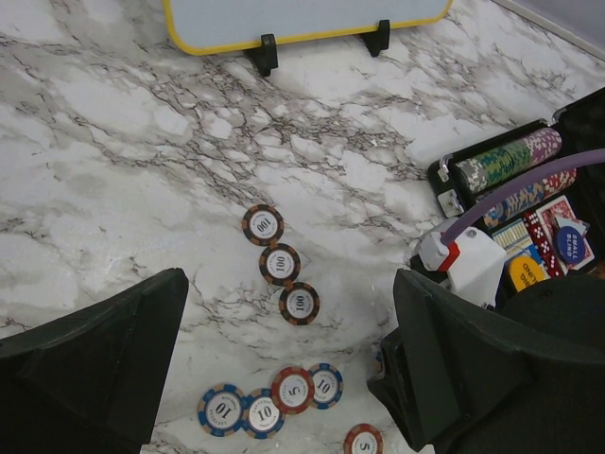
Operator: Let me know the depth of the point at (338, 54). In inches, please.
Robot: Roughly 17 inches.
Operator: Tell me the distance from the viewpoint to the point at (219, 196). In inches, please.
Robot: Close to 14 inches.
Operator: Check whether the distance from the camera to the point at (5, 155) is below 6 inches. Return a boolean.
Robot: false
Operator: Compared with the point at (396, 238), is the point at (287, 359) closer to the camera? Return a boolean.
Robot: true
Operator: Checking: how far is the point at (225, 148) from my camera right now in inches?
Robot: 14 inches from the camera.
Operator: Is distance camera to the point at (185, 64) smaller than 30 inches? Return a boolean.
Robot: true
